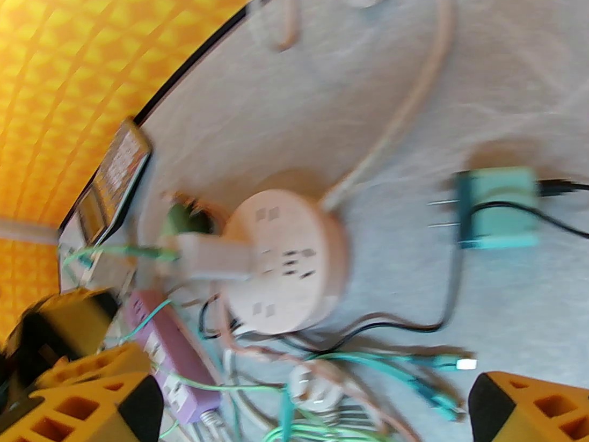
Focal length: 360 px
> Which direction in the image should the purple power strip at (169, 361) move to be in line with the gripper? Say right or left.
right
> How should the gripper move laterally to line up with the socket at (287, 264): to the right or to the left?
left
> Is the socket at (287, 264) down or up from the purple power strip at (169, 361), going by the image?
up
